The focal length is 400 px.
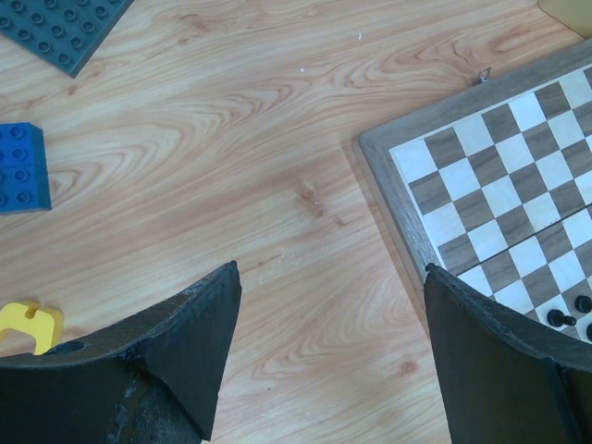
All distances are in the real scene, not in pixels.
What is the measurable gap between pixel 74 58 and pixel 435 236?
0.323 meters

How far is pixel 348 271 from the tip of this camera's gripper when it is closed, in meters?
0.201

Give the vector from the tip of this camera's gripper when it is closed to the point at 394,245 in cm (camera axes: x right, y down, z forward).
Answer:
(7.5, 0.2, 20.2)

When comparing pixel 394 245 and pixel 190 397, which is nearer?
pixel 190 397

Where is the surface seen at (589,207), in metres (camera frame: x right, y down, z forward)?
(0.274, -0.014, 0.346)

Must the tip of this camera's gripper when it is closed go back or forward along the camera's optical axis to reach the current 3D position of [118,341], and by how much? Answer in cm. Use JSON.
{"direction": "back", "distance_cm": 6.7}

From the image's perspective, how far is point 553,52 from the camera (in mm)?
384

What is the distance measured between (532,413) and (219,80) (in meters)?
0.339

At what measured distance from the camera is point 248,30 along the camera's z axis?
0.355 meters

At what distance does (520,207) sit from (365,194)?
139mm

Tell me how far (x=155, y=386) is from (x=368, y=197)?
292mm

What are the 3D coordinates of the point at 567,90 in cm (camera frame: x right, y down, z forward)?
(25.8, -12.6, 35.5)

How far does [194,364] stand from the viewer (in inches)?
4.03

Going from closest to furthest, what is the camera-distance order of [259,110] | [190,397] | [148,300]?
[190,397] < [148,300] < [259,110]

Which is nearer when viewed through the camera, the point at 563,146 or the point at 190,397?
the point at 190,397

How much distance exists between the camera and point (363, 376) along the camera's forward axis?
1.113 feet

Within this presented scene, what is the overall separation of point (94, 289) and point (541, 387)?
1.081 ft

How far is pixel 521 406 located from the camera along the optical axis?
7.0cm

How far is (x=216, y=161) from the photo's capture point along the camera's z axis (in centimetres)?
34.3

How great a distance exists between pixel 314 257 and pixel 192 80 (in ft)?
0.595

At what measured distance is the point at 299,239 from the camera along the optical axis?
0.344 metres

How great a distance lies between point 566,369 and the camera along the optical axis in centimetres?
5.7

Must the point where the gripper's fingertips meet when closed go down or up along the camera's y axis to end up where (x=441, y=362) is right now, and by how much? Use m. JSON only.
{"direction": "down", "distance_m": 0.025}

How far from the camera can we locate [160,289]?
0.330 m

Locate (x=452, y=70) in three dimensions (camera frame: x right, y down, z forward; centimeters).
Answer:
(15.1, -14.6, 37.1)

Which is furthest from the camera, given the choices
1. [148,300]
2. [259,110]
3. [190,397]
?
[259,110]
